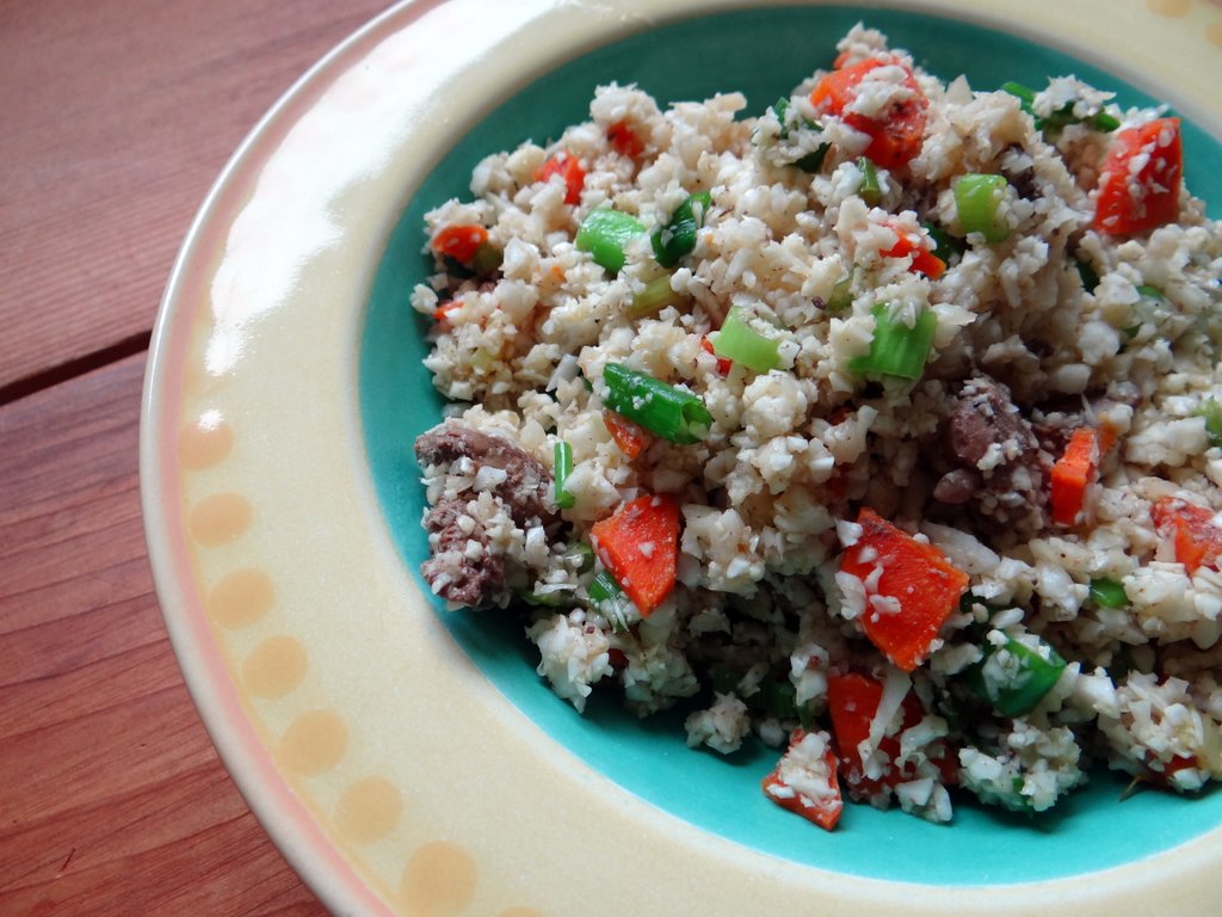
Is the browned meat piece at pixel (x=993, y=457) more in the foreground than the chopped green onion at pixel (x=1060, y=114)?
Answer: Yes
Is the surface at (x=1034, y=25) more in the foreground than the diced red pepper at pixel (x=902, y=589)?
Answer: No
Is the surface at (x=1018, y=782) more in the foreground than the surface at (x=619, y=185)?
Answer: Yes
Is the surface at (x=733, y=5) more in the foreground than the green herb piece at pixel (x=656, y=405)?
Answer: No
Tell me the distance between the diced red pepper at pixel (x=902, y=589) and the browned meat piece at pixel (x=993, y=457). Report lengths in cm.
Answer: 2.0 cm
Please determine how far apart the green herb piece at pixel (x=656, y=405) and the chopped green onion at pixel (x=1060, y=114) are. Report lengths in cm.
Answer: 7.9 cm
